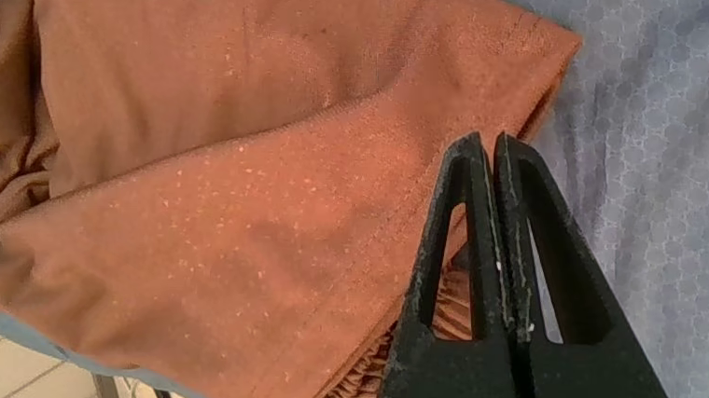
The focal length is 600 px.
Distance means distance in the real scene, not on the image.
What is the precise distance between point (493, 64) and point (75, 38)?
18.6 cm

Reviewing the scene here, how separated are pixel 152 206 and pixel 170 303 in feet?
0.163

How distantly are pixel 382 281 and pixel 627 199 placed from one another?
96 mm

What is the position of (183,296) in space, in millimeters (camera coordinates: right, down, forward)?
(-74, 43, 284)

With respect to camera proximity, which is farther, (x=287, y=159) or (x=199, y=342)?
(x=199, y=342)

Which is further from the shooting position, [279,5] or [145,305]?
[145,305]

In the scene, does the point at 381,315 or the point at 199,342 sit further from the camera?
the point at 199,342

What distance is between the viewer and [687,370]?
0.738 feet

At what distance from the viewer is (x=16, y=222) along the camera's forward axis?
31.0 cm

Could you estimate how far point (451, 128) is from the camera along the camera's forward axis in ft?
0.674

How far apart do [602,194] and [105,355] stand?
0.250 meters

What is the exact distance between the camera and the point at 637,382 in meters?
0.072

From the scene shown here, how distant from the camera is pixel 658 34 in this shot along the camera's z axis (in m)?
0.190

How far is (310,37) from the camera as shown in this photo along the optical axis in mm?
228

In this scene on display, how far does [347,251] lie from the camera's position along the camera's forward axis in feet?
0.764

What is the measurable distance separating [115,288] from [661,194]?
244 mm

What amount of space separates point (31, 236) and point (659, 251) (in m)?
0.278

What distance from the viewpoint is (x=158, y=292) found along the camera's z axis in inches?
11.40

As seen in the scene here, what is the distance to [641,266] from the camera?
0.720ft

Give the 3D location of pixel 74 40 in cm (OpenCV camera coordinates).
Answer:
(-12.1, -7.0, 27.6)

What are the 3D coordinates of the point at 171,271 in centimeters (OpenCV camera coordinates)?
(-7.9, 3.1, 28.0)
